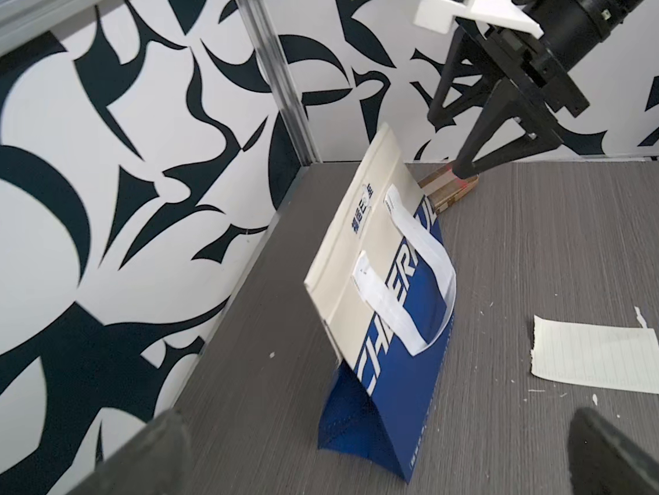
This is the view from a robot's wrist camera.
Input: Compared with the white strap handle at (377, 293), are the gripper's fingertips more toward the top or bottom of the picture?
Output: Bottom
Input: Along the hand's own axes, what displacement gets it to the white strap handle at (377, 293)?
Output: 0.6 centimetres right, 11.1 centimetres down and 19.2 centimetres forward
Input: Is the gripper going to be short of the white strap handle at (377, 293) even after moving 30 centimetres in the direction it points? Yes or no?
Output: No
